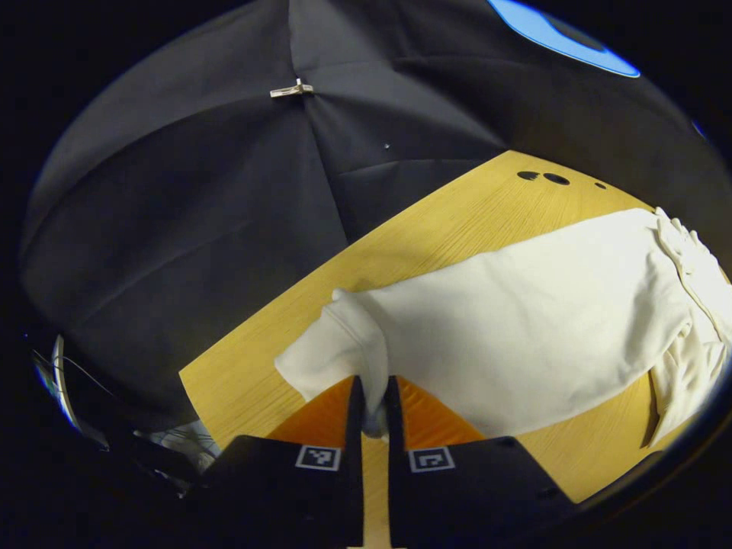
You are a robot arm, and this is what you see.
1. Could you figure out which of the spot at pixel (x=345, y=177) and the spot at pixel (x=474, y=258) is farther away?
The more distant is the spot at pixel (x=345, y=177).
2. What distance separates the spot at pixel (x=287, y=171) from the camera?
I'd say 49.7 centimeters.
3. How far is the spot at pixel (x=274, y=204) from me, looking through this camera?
The camera is 52.2 centimeters from the spot at pixel (x=274, y=204).
